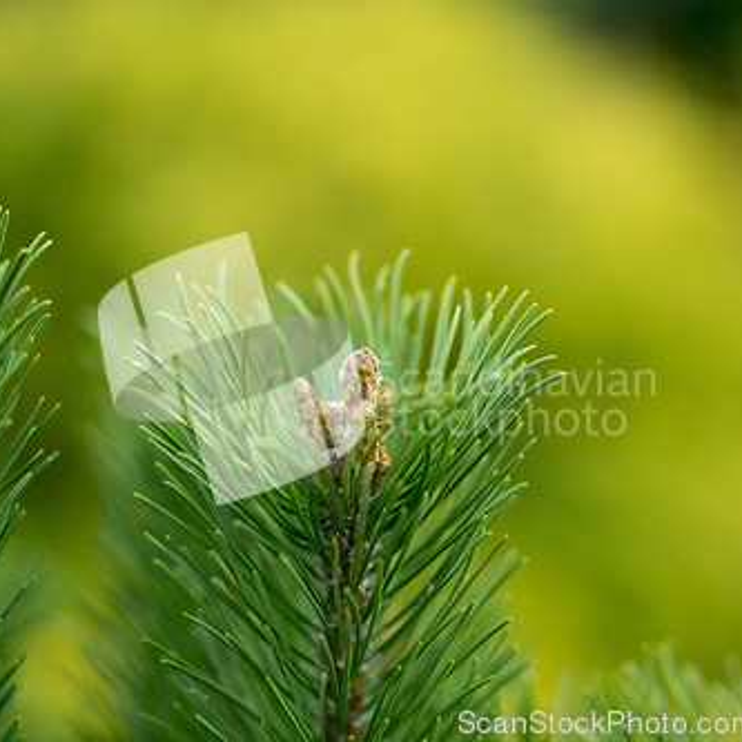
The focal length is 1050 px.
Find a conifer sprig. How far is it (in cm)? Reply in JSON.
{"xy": [362, 538], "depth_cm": 23.2}
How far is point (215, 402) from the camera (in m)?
0.243
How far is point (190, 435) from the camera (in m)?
0.235
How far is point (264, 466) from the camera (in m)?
0.237
